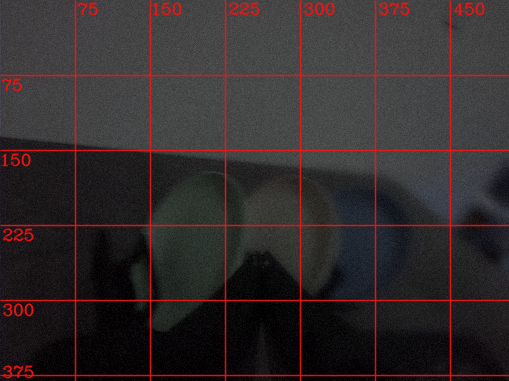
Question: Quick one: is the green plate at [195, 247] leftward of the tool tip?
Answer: Yes

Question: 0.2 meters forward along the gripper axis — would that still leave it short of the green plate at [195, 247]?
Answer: Yes

